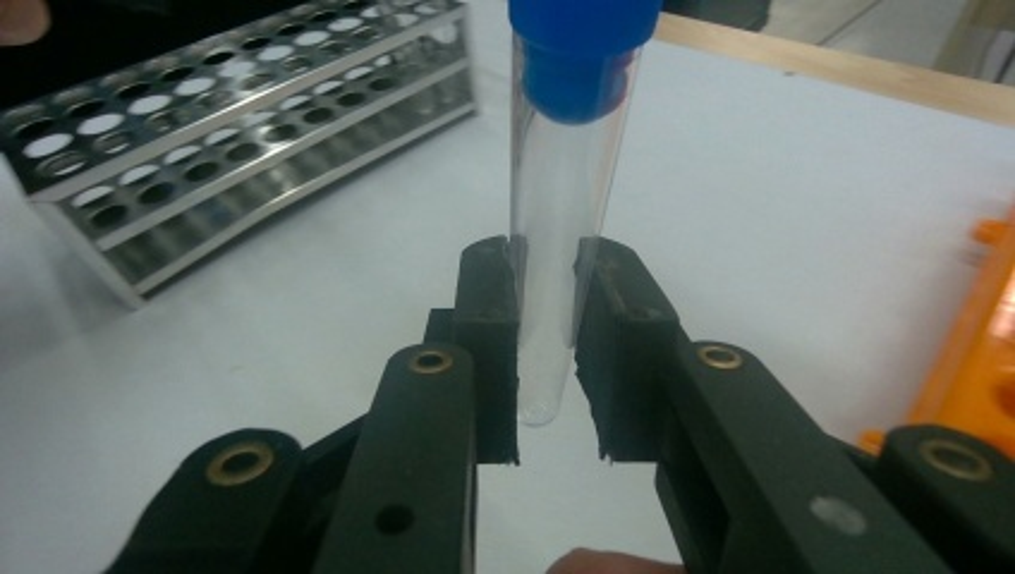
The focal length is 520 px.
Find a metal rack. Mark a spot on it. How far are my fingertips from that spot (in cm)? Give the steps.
Where the fingertips would meet: pixel (547, 317), depth ≈ 11.2 cm
Metal rack: pixel (360, 58), depth ≈ 28.4 cm
Forward = object depth - fingertip depth = 28.4 - 11.2 = 17.2 cm
Right of the fingertips ≈ -8.9 cm
Down from the fingertips ≈ -13.2 cm
Straight-line distance = √(forward² + right² + down²) = √(17.2² + (-8.9)² + (-13.2)²) = 23.4 cm
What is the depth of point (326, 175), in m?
0.304
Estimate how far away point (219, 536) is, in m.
0.050
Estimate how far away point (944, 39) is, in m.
1.827
